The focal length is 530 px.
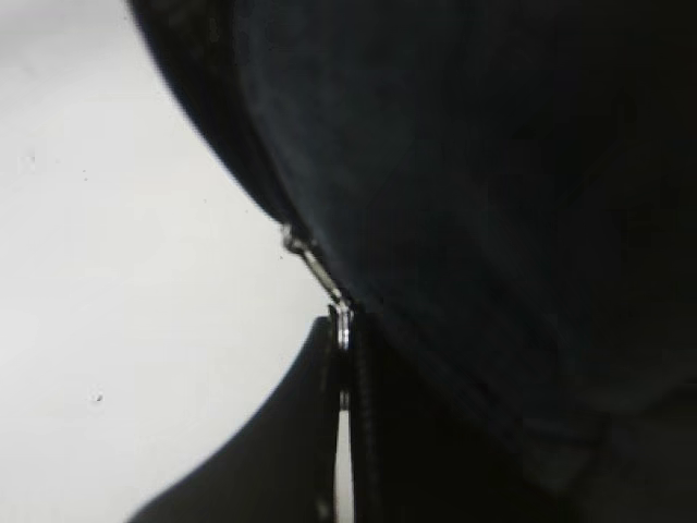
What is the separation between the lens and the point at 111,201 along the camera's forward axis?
0.24 m

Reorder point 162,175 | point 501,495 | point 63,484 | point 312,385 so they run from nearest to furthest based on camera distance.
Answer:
point 501,495, point 312,385, point 63,484, point 162,175

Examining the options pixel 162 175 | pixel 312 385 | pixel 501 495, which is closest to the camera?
pixel 501 495

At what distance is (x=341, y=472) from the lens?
165 millimetres

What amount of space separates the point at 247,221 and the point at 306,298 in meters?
0.04

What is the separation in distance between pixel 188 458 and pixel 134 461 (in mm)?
19

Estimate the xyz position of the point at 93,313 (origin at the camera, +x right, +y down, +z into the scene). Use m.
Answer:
(-0.101, 0.028, 0.211)

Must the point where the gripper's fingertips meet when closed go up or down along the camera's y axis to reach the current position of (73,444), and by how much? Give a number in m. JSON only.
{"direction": "down", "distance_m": 0.044}

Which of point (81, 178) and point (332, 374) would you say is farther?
point (81, 178)

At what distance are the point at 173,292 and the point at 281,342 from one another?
0.168 ft

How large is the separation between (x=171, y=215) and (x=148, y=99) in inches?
2.98

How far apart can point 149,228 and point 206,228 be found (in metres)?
0.03

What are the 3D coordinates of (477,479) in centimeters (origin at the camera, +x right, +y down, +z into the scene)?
(1.5, 2.8, 6.3)

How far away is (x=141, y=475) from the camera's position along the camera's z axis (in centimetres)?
17.6

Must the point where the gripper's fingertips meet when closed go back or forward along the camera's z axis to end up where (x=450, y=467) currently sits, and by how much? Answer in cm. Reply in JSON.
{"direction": "back", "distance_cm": 5.5}

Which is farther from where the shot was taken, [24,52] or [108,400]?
[24,52]

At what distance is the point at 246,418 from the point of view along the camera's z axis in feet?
0.58

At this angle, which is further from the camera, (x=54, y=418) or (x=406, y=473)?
(x=54, y=418)

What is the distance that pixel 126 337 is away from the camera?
0.20m

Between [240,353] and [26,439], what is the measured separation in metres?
0.08

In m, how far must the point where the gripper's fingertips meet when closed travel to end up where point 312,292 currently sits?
0.08

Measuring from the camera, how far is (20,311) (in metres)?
0.22

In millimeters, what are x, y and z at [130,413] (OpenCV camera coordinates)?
(-77, 60, 187)

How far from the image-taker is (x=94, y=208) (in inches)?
9.41

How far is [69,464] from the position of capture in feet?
0.60

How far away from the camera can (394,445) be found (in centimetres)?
7.2

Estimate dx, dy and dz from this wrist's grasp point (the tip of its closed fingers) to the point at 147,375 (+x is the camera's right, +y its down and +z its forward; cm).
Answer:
(-7.2, 2.3, 7.2)
